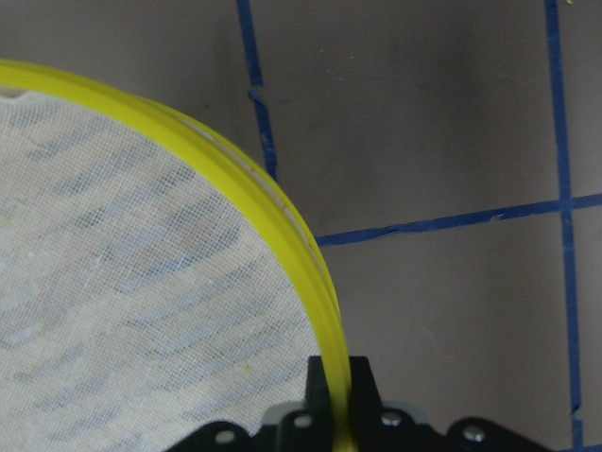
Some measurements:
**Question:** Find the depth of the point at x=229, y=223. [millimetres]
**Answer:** 148 millimetres

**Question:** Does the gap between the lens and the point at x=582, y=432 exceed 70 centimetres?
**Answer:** Nope

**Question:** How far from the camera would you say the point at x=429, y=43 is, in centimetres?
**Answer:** 33.6 centimetres

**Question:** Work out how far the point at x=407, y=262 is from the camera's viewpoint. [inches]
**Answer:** 14.4 inches

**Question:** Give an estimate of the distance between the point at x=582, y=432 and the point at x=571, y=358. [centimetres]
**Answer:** 7.5 centimetres

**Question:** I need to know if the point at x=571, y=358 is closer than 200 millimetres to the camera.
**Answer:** Nope

